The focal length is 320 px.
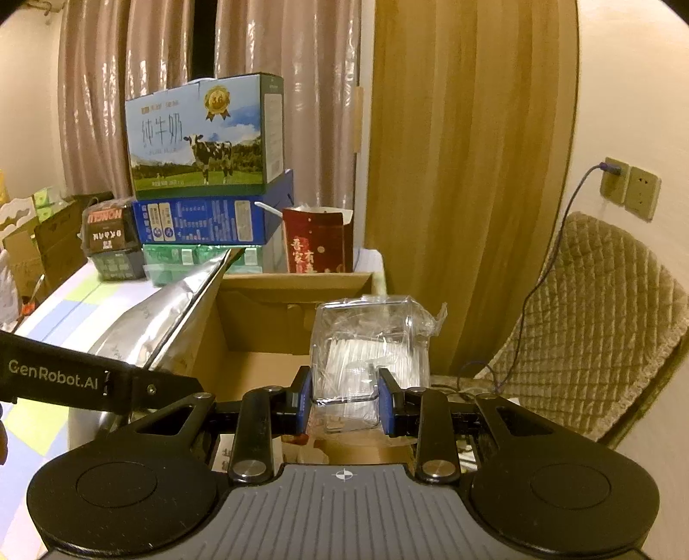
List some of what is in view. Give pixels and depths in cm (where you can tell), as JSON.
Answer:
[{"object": "quilted chair", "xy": [594, 328], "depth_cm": 46.5}, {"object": "foil pouch", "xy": [172, 328]}, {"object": "milk carton case", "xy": [203, 138], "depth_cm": 43.1}, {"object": "blue box", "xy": [203, 220], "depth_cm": 51.5}]

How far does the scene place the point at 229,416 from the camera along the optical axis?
3.24 inches

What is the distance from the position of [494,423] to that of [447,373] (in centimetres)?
94.1

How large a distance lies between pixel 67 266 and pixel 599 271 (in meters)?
1.777

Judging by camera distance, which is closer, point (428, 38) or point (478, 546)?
point (478, 546)

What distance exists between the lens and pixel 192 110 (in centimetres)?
40.4

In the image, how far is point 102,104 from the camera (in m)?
1.123

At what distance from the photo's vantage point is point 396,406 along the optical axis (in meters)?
0.094

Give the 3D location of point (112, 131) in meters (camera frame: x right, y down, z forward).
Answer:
(-1.184, -0.865, 1.190)

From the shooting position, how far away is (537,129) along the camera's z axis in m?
0.557

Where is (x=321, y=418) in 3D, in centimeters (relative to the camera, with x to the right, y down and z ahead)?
(-0.8, 4.9, 12.7)

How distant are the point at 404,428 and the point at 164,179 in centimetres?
55.9

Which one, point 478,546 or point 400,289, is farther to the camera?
point 400,289

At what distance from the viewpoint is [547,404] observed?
564 millimetres

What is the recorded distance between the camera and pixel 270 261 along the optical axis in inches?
22.32

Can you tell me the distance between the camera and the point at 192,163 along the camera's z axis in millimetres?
456

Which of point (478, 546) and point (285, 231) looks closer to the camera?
point (478, 546)

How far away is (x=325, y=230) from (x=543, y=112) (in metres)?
0.574
